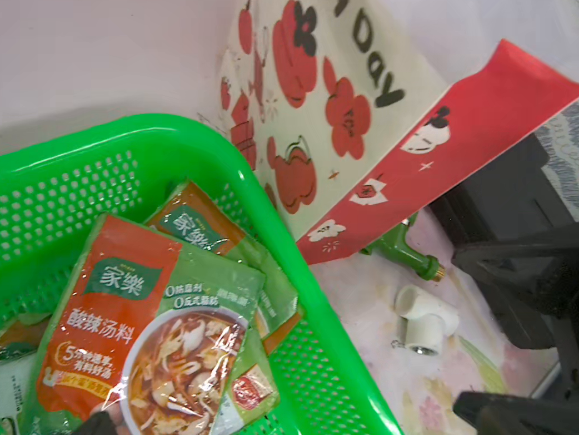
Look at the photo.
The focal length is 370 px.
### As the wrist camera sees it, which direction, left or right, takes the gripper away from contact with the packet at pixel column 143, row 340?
right

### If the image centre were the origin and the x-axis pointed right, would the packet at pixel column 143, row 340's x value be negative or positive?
negative

